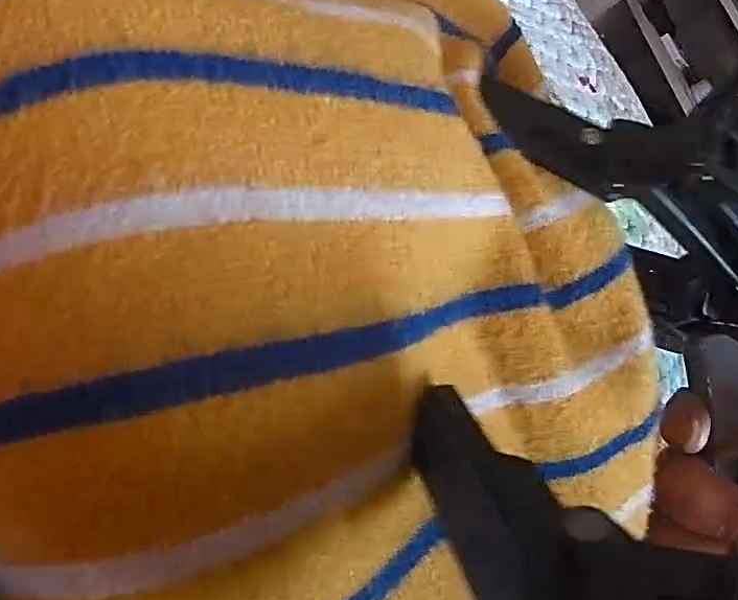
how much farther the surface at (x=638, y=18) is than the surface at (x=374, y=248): 135.1 cm
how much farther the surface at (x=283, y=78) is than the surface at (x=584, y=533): 2.2 cm
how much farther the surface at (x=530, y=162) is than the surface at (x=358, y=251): 7.1 cm
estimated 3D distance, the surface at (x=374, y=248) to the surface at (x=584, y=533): 5.7 cm
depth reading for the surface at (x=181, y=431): 7.7 cm
